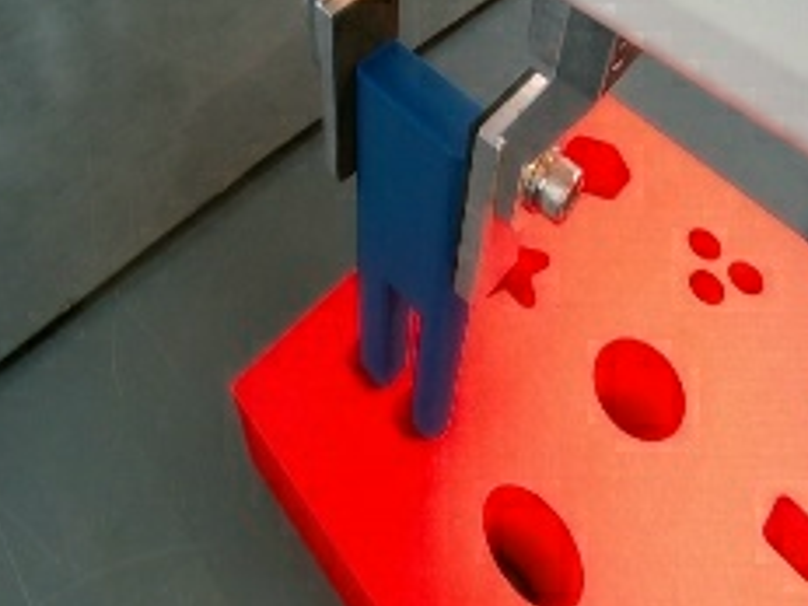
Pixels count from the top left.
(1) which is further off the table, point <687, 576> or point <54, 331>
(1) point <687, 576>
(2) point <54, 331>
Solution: 1
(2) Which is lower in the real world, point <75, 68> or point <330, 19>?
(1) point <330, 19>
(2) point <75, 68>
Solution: 2
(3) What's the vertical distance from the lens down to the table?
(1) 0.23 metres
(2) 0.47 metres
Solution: 1
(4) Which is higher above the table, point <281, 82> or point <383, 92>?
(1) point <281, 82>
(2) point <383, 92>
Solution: 2
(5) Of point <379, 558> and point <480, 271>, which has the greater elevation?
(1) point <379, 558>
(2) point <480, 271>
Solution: 2
